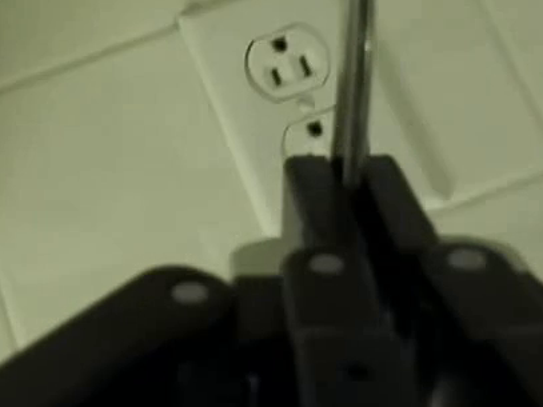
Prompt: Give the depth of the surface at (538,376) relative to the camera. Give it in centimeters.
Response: about 10.2 cm

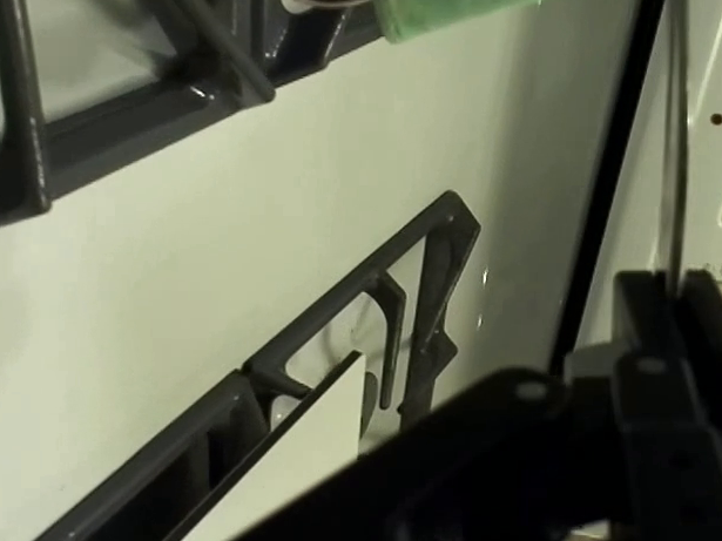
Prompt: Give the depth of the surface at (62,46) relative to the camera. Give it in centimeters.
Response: about 27.8 cm

